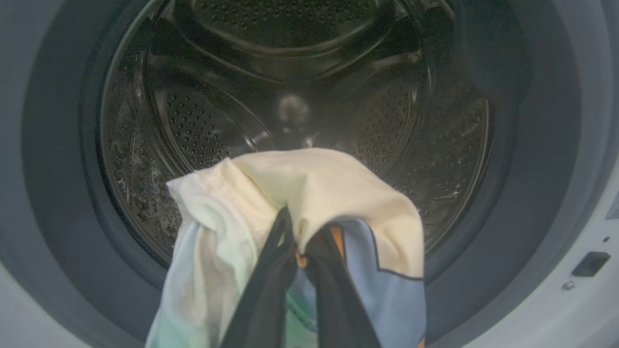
(1) Q: distance between pixel [517, 272] and pixel [83, 338] in mm? Roughly is fine. Just the number.
Solution: 254
(2) Find which of pixel [36, 241] and pixel [131, 270] lies farther from the camera.
Solution: pixel [131, 270]
(3) what is distance of pixel [533, 253] to the camera
[mm] Roughly is fine. Just the number.
Solution: 140
(4) From this vantage point, how far off is pixel [83, 338] in mm? Roughly is fine. Just the number.
Solution: 130
(5) Tell me the distance from the viewpoint to pixel [105, 285]. [mm] Roughly is fine. Just the number.
Solution: 157
(6) Depth estimate for pixel [517, 272], please. [mm] Roughly is fine. Just the number.
Solution: 149
(7) Measure how far pixel [131, 270] and pixel [105, 285] are from each other. [mm] Roughly is fine. Just the number.
Solution: 34
